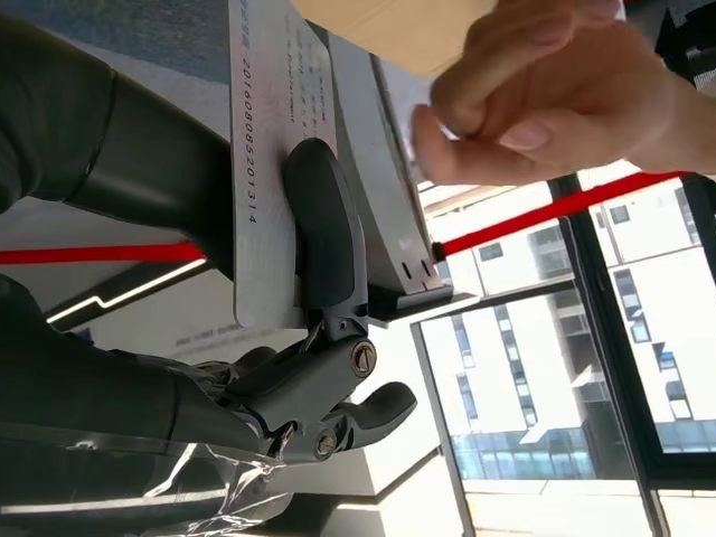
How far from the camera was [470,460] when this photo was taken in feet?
12.293

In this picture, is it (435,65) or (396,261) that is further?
(396,261)

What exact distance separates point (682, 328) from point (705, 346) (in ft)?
0.473

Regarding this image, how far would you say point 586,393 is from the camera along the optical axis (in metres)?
3.299

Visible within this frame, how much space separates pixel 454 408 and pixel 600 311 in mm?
1329

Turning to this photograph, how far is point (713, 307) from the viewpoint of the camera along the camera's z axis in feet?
9.579

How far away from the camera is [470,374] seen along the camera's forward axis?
372.3 cm

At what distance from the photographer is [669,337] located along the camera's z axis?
3.019 m

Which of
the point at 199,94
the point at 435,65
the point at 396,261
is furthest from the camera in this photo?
the point at 199,94

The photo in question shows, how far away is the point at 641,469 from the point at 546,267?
4.371 ft

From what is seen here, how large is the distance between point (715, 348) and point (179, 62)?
318.6 centimetres

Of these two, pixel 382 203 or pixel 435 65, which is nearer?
pixel 435 65

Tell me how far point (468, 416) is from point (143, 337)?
2.611 metres

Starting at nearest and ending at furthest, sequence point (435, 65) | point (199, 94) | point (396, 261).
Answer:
point (435, 65), point (396, 261), point (199, 94)

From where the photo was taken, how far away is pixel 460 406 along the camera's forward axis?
3.773 meters

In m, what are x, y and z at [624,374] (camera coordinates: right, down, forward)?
(1.582, 0.630, 2.945)

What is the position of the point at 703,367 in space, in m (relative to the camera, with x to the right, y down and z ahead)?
(2.009, 0.579, 2.912)

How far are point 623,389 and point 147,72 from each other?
9.754 ft

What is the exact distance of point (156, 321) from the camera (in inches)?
143.53

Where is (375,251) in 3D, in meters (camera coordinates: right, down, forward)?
(0.041, -0.043, 1.203)

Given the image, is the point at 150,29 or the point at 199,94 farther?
the point at 199,94

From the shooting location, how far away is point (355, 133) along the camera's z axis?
1248 millimetres

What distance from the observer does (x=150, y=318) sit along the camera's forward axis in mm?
3678
